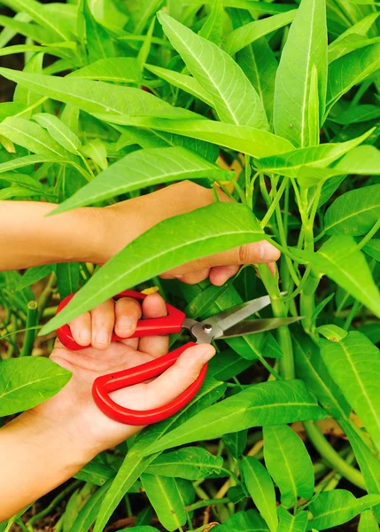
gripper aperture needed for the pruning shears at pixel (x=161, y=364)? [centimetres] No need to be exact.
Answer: about 10 centimetres
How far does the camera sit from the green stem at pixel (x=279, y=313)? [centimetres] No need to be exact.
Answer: about 75 centimetres
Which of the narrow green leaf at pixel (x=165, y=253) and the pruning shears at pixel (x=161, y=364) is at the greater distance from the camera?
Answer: the pruning shears
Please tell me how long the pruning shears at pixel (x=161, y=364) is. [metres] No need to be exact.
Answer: about 0.18 metres
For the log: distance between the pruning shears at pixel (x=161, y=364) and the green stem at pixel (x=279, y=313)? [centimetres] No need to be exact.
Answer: about 11 centimetres
